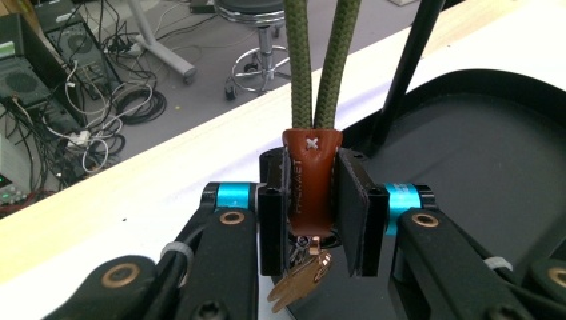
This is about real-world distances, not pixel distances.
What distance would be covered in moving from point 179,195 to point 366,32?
177.3cm

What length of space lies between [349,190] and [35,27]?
1772 mm

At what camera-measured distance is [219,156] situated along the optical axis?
289 mm

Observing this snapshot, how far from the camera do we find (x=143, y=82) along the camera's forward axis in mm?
1446

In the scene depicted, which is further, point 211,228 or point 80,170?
point 80,170

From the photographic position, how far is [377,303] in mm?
184

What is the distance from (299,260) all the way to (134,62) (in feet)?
5.794

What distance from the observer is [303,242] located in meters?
0.105

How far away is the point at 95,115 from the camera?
1304 mm

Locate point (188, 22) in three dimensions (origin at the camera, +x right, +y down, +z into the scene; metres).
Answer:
(-0.598, -0.877, 1.828)

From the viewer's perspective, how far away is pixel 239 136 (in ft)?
0.999

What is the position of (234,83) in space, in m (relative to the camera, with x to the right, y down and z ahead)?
(-0.234, -0.369, 1.389)

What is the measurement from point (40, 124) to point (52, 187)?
0.264 metres

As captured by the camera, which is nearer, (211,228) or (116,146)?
(211,228)

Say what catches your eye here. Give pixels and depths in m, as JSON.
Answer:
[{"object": "brass tag", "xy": [301, 280], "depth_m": 0.106}]

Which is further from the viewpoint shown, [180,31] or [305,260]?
[180,31]

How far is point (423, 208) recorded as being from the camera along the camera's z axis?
0.257 feet

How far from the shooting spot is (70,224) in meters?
0.251
